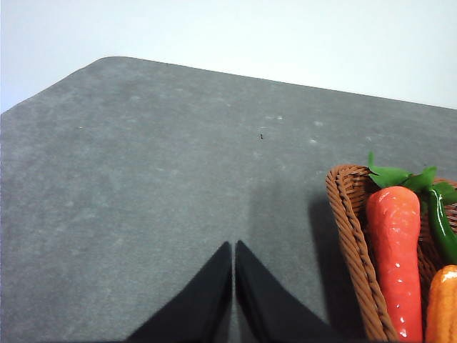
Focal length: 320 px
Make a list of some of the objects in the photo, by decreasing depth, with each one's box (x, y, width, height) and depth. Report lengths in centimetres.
- brown wicker basket: [326, 165, 131, 176], 29.9 cm
- green chili pepper: [428, 187, 29, 77], 27.6 cm
- red carrot: [366, 187, 56, 155], 25.4 cm

